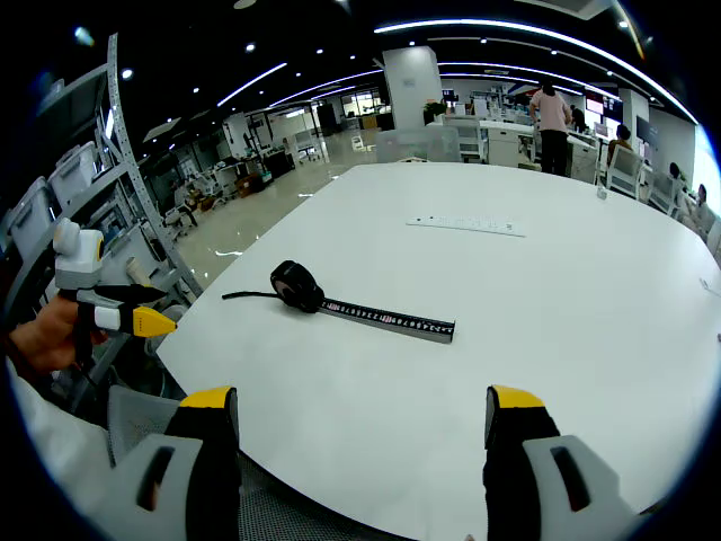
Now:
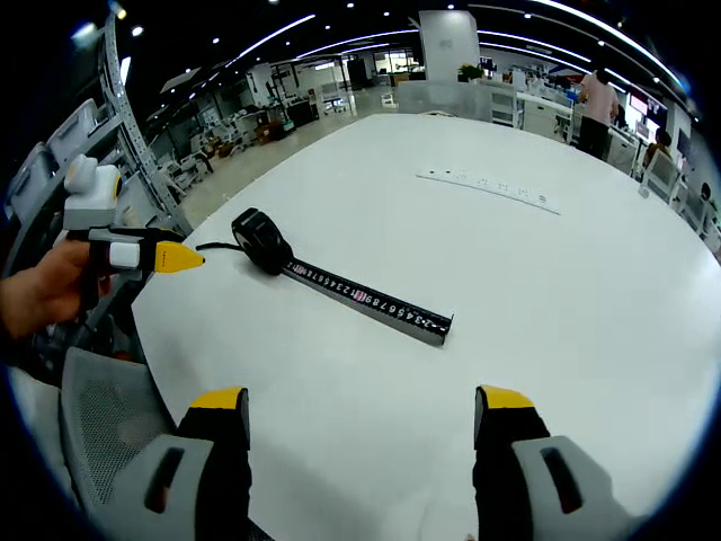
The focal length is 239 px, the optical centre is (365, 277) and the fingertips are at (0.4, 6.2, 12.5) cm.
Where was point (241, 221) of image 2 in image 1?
[282, 271]
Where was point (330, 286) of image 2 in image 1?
[362, 316]
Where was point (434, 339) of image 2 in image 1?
[444, 339]
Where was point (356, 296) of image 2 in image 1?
[384, 320]
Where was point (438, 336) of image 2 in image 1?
[447, 336]
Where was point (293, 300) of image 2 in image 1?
[326, 330]
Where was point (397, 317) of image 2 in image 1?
[416, 328]
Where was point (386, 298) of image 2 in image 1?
[407, 317]
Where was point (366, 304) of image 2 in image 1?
[392, 324]
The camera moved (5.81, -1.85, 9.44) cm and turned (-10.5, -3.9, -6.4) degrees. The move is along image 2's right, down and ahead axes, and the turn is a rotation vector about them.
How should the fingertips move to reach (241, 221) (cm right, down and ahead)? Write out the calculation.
In image 1: (282, 271)
Lens distortion: too large to triangulate
Depth by eye ≈ 27.8 cm
Right of the camera ≈ -16.3 cm
Down from the camera ≈ -7.4 cm
Offset = (right, down, depth) - fingertips = (-16.3, -7.4, 27.8) - (0.4, 6.2, 12.5) = (-16.7, -13.6, 15.3) cm
Between the fingers? no
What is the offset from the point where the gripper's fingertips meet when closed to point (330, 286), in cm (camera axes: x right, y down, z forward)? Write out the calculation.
In image 1: (362, 316)
Lens distortion: small
Corrected for the turn = (362, 316) rotated by (10.5, 3.9, 6.4) degrees = (376, 272)
Disparity in x = 376 - 330 = 46 px
Pixels from centre = 376 - 365 = 11 px
Depth = (focal length · move right - pixels from centre · move ahead) / disparity = (239 · 5.81 - 11 · 9.44) / 46 = (1388.59 - 103.84) / 46 = 1284.75 / 46 = 27.9 cm
Right of the camera = (x - centre x) · depth / focal length = (330 - 365) · 27.9 / 239 = -4.1 cm
Down from the camera = (y - centre y) · depth / focal length = (286 - 277) · 27.9 / 239 = 1.1 cm
Offset = (right, down, depth) - fingertips = (-4.1, 1.1, 27.9) - (0.4, 6.2, 12.5) = (-4.5, -5.1, 15.4) cm
Between the fingers? no
